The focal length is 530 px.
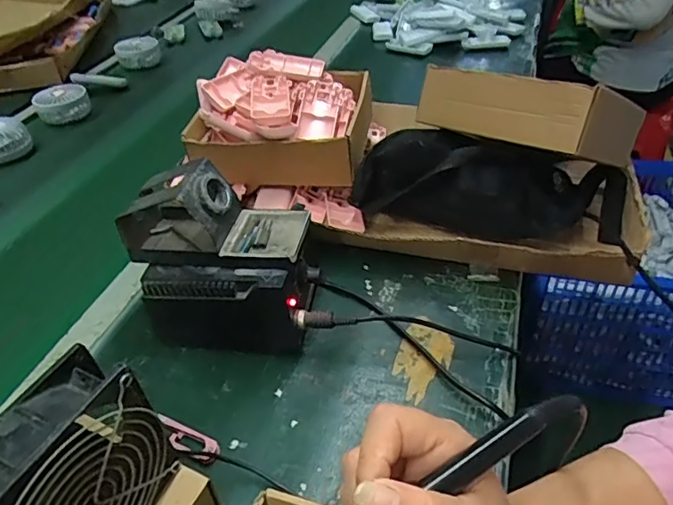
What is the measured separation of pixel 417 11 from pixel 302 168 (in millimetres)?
739

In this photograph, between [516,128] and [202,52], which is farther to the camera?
[202,52]

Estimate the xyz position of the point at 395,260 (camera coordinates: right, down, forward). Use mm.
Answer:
(69, 9, 619)

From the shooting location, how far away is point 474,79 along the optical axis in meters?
0.598

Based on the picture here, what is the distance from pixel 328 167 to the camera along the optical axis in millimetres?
636

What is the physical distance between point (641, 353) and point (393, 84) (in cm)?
83.0

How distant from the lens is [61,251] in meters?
0.799

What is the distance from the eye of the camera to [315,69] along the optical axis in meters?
0.702

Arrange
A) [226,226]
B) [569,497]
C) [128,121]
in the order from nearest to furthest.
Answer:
[569,497] → [226,226] → [128,121]

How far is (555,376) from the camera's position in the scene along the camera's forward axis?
4.229 feet

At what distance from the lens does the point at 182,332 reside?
1.720 feet

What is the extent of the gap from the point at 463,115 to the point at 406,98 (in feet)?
2.253

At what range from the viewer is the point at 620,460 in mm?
335

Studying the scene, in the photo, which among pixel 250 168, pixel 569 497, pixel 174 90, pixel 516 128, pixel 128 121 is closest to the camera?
pixel 569 497

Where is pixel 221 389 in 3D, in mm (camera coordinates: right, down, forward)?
(-106, 127, 489)

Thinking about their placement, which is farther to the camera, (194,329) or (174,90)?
(174,90)

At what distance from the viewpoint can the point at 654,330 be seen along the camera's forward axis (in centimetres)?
113.8

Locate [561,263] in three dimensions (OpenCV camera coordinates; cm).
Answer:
(23.2, 1.2, 55.0)

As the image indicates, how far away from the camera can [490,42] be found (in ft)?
3.633

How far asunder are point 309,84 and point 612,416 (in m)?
1.128

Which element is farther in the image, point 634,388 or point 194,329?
point 634,388

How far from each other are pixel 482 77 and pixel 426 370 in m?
0.328

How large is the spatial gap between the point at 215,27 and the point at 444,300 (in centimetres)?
105.1
